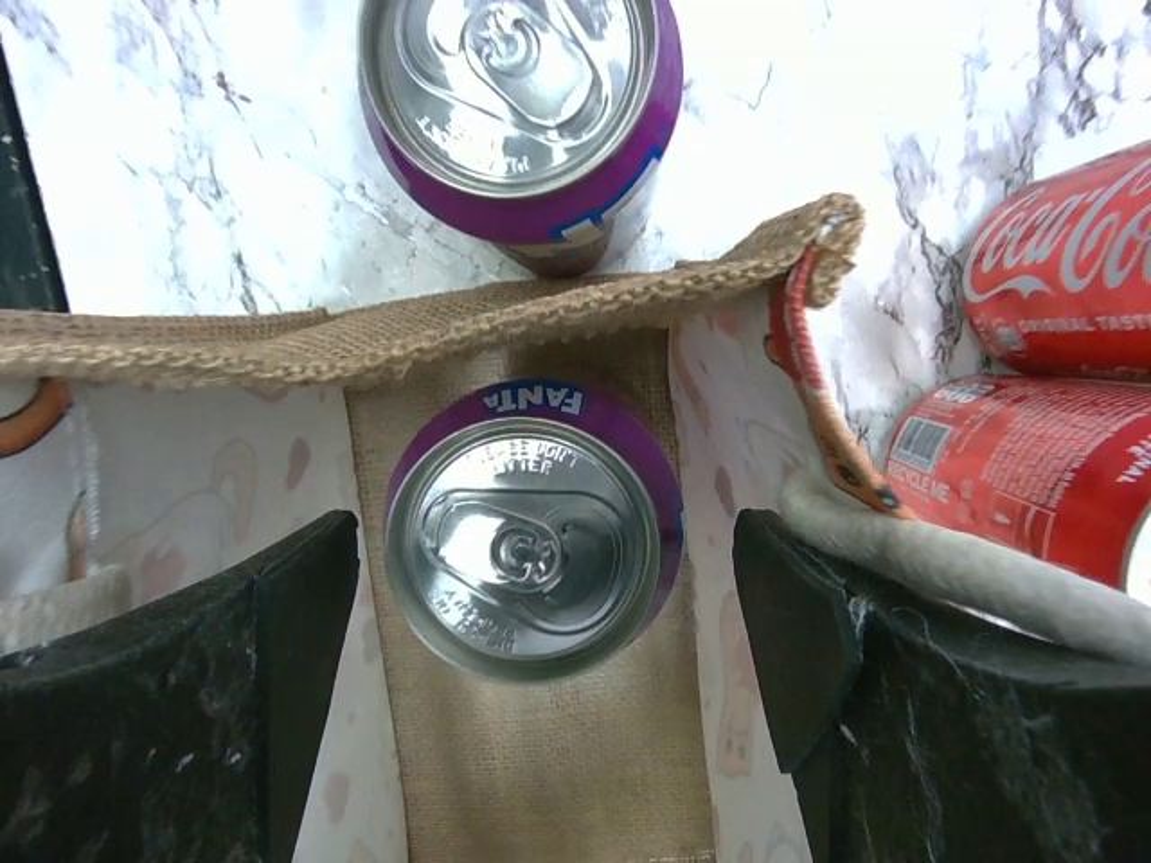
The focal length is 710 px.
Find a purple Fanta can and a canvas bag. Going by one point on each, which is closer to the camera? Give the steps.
Purple Fanta can: at (522, 115), depth ~ 12.8 cm
Canvas bag: at (581, 768), depth ~ 26.4 cm
Comparison: 12.8 < 26.4
Closer: purple Fanta can
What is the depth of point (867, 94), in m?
0.230
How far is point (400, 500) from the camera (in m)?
0.138
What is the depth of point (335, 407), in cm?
23.5
